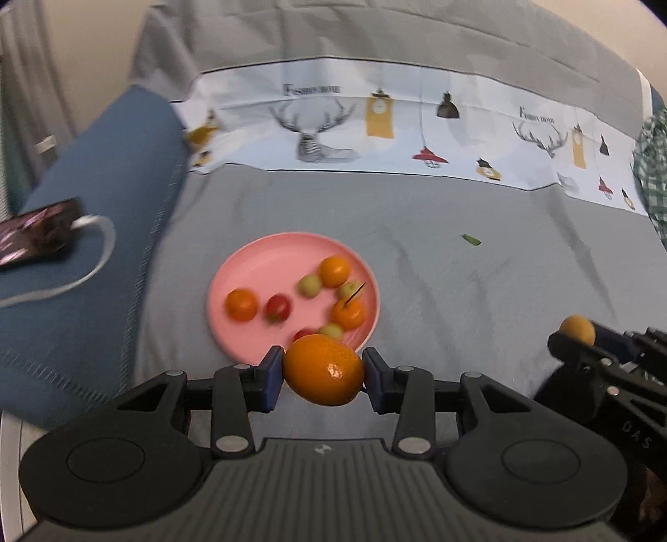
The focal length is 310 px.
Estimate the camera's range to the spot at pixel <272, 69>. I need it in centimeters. 53.9 centimeters.
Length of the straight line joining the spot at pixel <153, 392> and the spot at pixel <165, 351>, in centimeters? 25.8 centimeters.
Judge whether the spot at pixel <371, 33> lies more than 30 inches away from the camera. No.
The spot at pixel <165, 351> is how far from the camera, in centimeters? 30.4 centimeters.
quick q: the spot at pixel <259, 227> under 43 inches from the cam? Yes.
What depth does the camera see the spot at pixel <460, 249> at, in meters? 0.445 meters.
